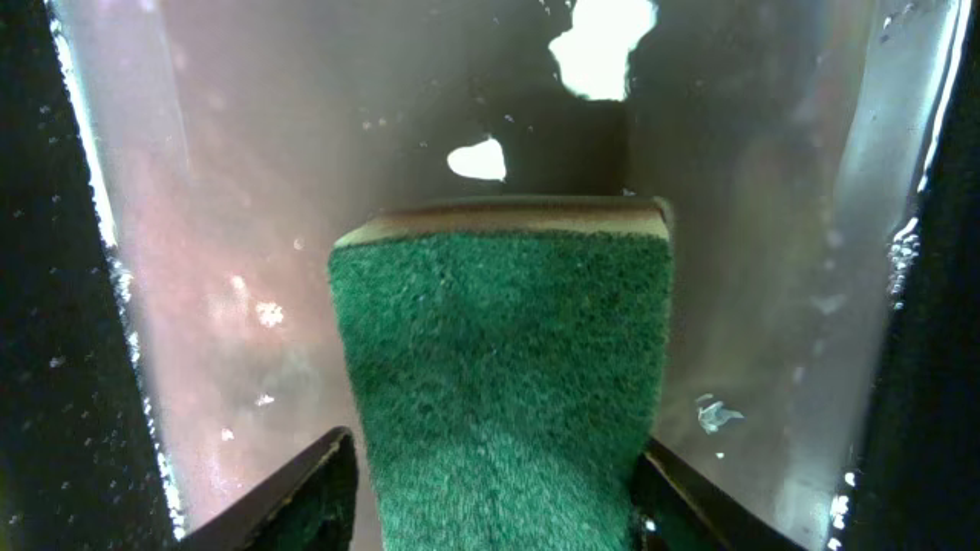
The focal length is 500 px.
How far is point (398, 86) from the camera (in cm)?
9.7
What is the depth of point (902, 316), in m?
0.097
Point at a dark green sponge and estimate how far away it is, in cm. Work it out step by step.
Position in the image: (506, 323)
Edge pixels: (353, 391), (656, 389)
Span in pixels = √((656 − 353)² + (391 − 389)²) = 303 px
Real span ≈ 4.9 cm
Distance from the camera = focal length × real span / span in pixels = 500 × 4.9 / 303 = 8.1 cm
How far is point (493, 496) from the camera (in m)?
0.085
